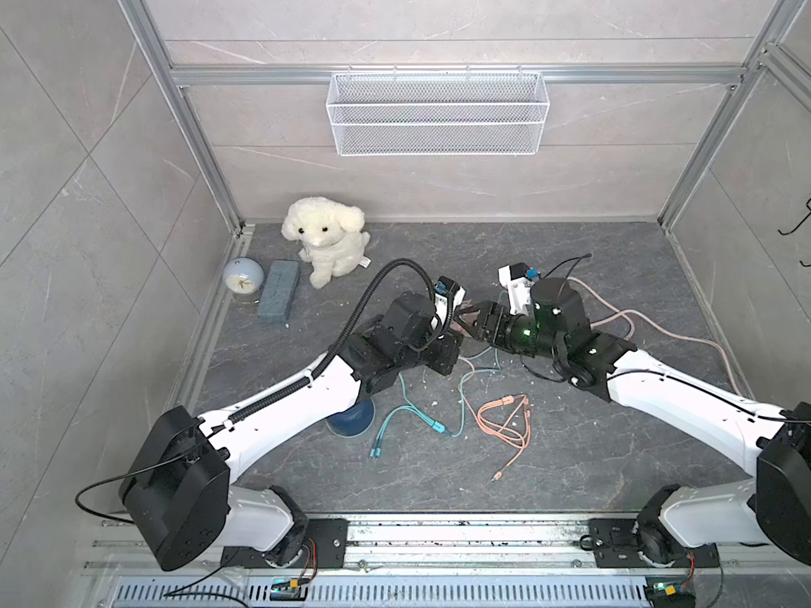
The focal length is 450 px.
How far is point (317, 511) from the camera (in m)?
0.793
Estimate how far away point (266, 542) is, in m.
0.613
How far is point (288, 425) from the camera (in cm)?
45.9
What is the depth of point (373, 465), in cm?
83.5
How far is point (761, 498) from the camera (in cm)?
44.5
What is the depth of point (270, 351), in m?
0.987
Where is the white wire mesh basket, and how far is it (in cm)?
(396, 121), 95.6 cm
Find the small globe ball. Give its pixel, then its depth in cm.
(243, 276), 102.2 cm
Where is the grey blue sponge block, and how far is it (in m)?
(281, 281), 1.067 m
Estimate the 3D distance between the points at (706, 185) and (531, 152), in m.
0.495
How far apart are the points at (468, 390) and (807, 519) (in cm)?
58.0
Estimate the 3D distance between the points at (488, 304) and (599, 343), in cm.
17.6
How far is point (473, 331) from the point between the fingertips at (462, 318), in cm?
7.9
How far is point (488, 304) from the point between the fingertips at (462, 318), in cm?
9.6
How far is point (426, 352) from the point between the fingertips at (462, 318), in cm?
13.4
